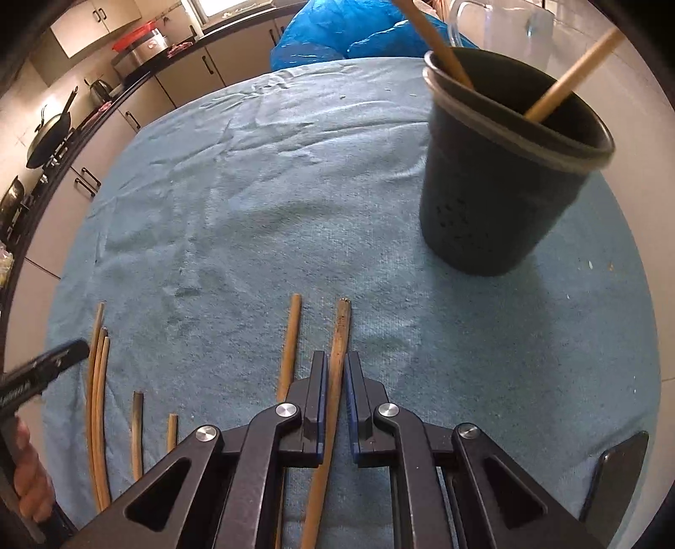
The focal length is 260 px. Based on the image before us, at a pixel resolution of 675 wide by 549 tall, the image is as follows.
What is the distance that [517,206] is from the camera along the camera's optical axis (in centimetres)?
7.4

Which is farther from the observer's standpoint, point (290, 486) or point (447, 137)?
point (290, 486)

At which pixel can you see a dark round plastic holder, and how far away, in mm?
(502, 178), 66 mm

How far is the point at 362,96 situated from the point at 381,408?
28.3cm

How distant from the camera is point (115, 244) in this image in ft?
0.678

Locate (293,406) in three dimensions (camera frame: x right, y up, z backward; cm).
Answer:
(-1.3, -3.7, -7.8)

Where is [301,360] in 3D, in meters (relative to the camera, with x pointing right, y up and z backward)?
(-0.017, -0.036, -0.133)

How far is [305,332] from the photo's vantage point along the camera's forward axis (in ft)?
0.453

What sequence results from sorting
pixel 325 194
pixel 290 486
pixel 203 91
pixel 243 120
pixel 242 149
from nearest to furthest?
pixel 290 486 < pixel 325 194 < pixel 242 149 < pixel 243 120 < pixel 203 91

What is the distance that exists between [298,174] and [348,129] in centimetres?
6.8

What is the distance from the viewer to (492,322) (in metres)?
0.121

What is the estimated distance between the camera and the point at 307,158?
0.187 m

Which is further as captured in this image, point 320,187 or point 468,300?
point 320,187

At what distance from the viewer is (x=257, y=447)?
0.059 meters

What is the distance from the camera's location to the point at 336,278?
146 millimetres

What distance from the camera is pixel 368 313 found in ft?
0.446

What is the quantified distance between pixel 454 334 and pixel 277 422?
3.83 inches

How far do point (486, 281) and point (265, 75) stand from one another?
413 millimetres

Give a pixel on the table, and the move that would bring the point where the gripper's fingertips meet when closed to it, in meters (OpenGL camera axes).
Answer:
(236,203), offset (-0.075, 0.106, -0.054)
